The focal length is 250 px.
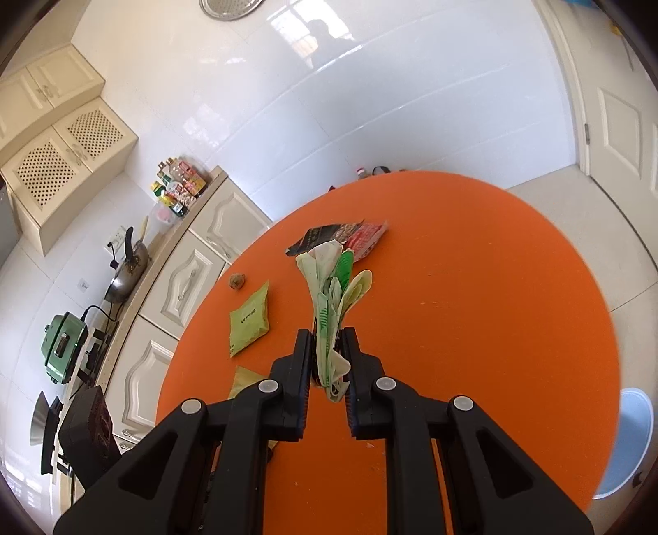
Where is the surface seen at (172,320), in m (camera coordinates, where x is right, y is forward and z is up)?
(-0.526, 0.761, -0.177)

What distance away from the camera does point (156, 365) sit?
0.659m

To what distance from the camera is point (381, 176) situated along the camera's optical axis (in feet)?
1.074

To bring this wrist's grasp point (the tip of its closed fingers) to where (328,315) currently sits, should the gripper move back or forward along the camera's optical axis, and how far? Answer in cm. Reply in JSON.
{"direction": "back", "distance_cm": 2.6}

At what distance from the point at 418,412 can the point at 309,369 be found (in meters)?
0.047

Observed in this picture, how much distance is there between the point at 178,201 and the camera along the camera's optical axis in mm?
1066

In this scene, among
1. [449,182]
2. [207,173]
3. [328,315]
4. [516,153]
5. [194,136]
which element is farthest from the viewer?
[207,173]

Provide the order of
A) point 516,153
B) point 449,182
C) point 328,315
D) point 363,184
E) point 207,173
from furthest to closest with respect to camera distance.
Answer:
point 207,173, point 516,153, point 363,184, point 449,182, point 328,315

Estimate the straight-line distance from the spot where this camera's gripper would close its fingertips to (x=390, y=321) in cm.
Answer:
7.2

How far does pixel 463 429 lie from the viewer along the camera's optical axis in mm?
54

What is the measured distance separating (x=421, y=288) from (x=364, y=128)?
964mm

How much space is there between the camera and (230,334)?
30.0 cm

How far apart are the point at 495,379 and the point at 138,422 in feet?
2.928

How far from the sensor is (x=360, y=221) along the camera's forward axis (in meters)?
0.287

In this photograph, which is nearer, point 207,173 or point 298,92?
point 298,92

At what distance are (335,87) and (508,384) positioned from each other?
105.2 centimetres

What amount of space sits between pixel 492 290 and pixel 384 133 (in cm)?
99.3

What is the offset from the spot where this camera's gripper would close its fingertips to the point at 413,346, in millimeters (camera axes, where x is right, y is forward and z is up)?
(60, 29, -15)

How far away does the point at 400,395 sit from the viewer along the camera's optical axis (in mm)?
71

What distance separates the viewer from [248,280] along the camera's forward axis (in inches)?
14.83

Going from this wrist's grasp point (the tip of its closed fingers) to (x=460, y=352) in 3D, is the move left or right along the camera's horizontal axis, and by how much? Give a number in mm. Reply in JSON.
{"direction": "right", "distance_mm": 84}

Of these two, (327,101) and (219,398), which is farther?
(327,101)

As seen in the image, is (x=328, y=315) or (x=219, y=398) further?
(x=219, y=398)

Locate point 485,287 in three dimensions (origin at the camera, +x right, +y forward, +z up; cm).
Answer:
(11.1, 14.7, -1.2)

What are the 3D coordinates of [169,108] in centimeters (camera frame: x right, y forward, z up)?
(-74.8, 87.6, 79.0)

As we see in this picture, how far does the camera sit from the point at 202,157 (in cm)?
110.0

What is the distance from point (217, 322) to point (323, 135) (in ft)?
3.009
